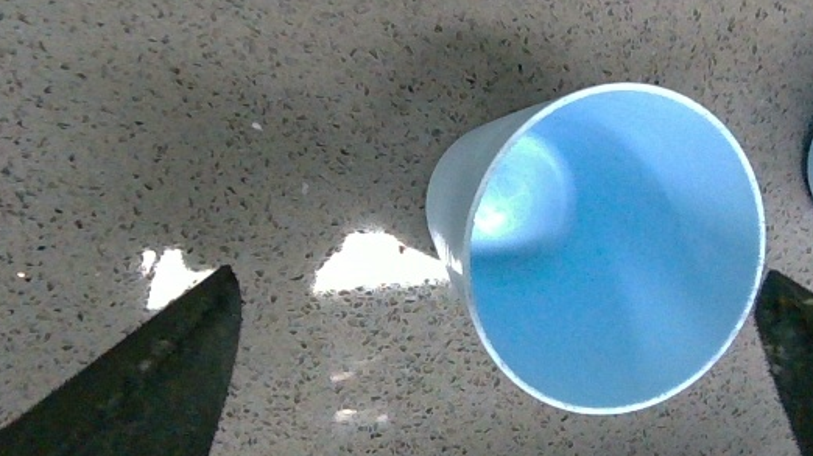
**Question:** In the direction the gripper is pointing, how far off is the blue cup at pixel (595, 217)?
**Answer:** 93 millimeters.

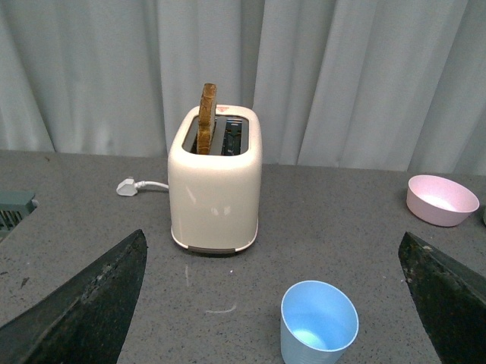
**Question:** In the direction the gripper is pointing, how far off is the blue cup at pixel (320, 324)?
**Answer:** 148 millimeters.

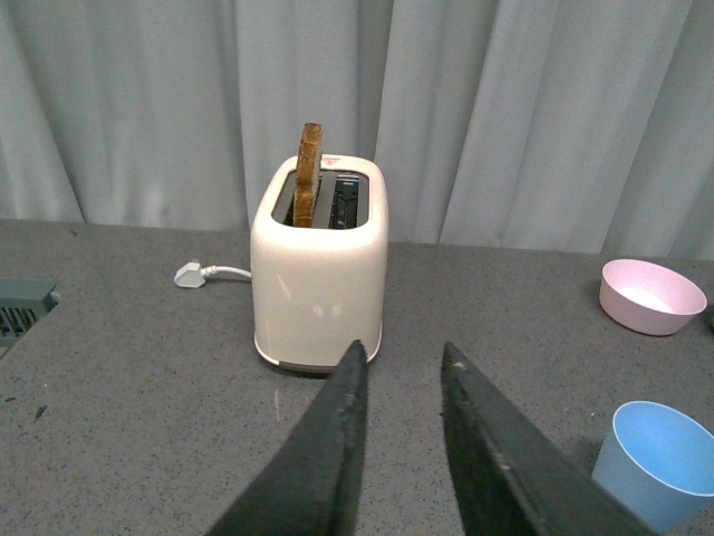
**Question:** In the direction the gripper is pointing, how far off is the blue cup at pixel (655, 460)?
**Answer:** 161 millimeters.

